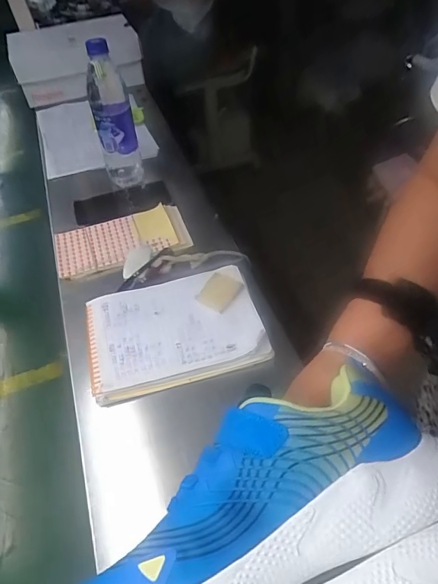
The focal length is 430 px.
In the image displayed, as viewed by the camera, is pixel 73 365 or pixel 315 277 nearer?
pixel 73 365

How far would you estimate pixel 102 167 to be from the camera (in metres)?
0.800

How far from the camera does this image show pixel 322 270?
4.906 ft

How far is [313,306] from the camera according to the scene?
1513 mm

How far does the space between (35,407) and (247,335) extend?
272mm

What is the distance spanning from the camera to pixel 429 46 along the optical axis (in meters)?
1.264

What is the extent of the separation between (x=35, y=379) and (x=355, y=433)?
42.7cm

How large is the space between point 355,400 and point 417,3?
4.357ft

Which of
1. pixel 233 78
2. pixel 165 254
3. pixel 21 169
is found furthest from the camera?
pixel 233 78

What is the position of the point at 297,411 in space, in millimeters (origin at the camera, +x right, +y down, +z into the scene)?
(49, 74, 266)

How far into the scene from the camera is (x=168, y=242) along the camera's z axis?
25.60 inches

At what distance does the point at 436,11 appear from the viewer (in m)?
1.205

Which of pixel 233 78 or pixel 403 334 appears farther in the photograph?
pixel 233 78

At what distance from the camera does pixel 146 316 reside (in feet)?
1.840

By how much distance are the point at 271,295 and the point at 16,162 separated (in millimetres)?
890

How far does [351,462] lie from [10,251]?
729 mm

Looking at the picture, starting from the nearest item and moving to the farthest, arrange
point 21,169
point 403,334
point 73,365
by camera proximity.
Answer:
point 403,334 → point 73,365 → point 21,169

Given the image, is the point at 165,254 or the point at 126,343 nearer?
the point at 126,343

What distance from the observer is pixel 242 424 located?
27.2cm

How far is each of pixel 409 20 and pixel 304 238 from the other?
0.735 metres

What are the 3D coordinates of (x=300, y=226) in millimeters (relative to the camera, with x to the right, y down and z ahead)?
(326, -262, 1728)

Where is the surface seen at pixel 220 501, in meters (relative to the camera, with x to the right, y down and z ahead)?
(0.001, 0.122, 0.251)

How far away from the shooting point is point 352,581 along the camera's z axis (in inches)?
8.90
